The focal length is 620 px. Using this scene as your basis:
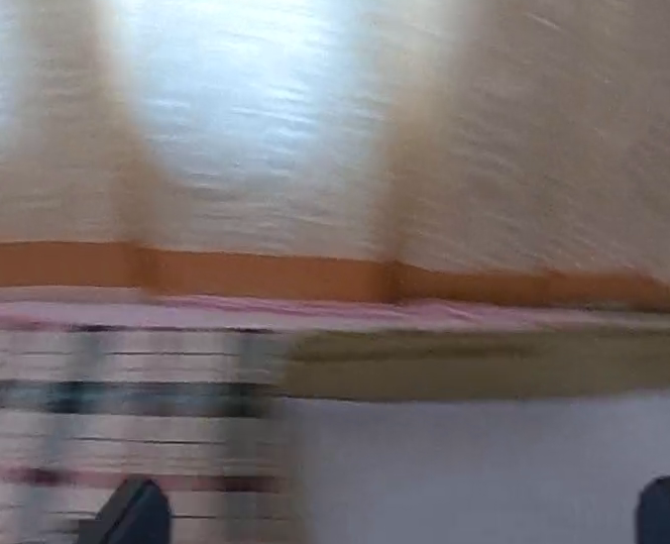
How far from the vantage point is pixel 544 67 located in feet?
1.036

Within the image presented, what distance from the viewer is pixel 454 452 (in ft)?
0.820

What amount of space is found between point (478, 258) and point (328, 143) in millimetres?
122

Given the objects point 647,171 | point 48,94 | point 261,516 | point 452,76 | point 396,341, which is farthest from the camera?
point 647,171

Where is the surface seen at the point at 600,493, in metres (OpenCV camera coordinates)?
(0.112, 0.094, 0.234)

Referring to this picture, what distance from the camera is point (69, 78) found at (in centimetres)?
28.3

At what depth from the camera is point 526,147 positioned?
1.120 ft

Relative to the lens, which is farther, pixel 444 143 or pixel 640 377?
pixel 444 143

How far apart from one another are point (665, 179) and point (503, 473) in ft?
0.783

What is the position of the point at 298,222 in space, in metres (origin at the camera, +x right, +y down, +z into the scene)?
(-0.021, -0.028, 0.348)

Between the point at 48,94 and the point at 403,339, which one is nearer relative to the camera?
the point at 403,339

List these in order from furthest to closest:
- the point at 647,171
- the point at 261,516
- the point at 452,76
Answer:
the point at 647,171, the point at 452,76, the point at 261,516

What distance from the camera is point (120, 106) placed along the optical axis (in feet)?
0.998

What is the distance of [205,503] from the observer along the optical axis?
0.741ft

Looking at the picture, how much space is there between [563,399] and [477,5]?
0.686 feet

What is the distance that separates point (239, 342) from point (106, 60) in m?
0.163

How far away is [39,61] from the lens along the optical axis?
27.5 cm

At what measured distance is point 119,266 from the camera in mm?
349

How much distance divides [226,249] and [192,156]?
6.0 cm

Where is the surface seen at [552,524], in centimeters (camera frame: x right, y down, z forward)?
(8.4, 9.9, 21.7)

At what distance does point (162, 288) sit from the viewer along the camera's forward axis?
35.4cm

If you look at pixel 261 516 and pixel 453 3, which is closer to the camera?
pixel 261 516

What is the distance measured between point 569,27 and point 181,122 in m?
0.215
